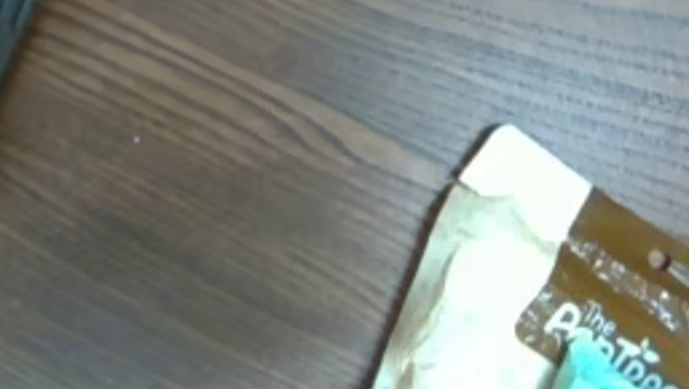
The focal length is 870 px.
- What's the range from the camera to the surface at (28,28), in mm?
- About 322 mm.
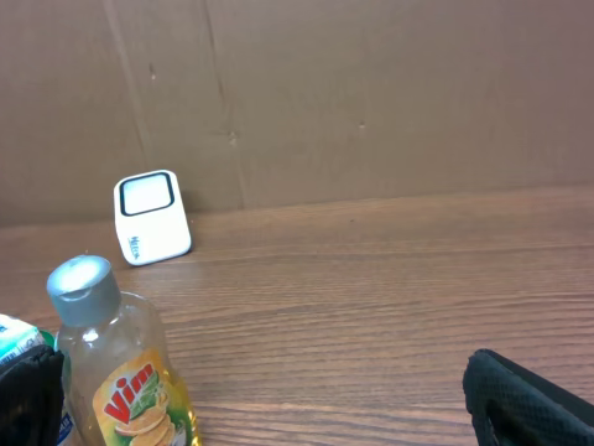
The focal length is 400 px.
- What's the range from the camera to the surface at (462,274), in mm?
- About 424 mm.
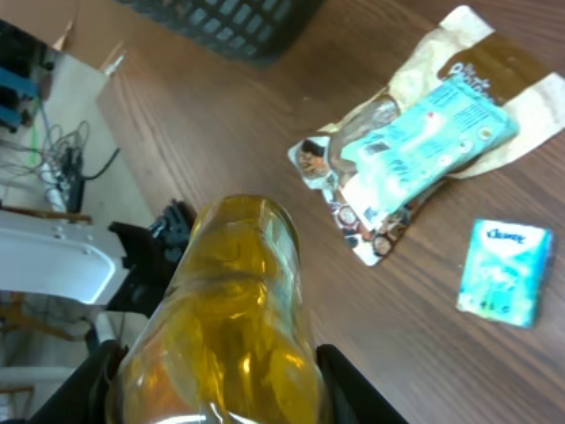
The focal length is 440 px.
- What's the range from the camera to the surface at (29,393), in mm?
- About 1925 mm.
